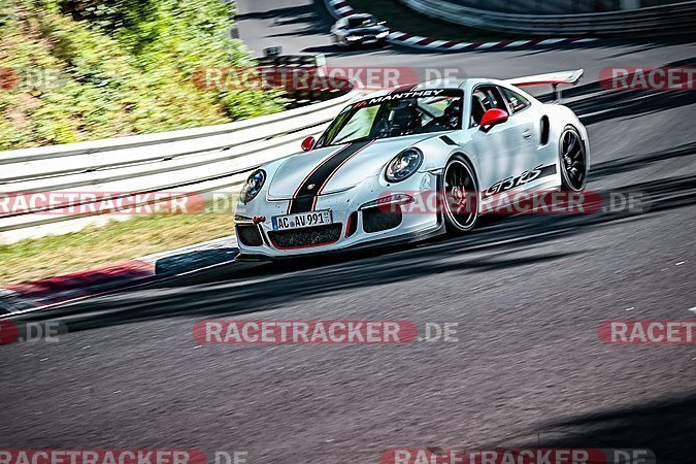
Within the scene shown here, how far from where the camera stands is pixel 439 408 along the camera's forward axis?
835cm

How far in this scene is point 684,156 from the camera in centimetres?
2173

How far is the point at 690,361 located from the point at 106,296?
8043mm

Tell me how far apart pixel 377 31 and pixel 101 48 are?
28.8 meters

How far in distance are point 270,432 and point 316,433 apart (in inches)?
9.7

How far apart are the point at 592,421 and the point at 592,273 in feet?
16.3

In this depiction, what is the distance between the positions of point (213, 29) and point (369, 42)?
23678 mm

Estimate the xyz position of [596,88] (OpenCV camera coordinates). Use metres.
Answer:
(4.47, -2.59, 36.83)

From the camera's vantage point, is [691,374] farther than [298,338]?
No

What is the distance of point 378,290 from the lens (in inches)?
523

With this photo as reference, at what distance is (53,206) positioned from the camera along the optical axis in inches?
860

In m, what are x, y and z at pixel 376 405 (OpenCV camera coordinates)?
(0.12, 0.73, 8.64)

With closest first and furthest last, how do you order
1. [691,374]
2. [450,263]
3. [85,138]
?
[691,374] → [450,263] → [85,138]

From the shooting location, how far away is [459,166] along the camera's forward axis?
16.5m

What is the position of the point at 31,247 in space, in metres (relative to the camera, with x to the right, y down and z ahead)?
(-3.23, 0.16, 20.87)

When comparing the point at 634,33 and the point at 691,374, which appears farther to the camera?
the point at 634,33

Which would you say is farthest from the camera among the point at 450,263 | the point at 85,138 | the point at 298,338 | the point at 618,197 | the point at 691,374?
the point at 85,138

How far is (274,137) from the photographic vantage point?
26.8 metres

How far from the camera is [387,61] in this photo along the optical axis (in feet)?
176

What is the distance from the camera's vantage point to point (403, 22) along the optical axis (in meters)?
65.6

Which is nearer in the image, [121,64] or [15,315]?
[15,315]

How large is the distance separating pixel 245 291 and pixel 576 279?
3120mm

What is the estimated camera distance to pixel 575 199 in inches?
755
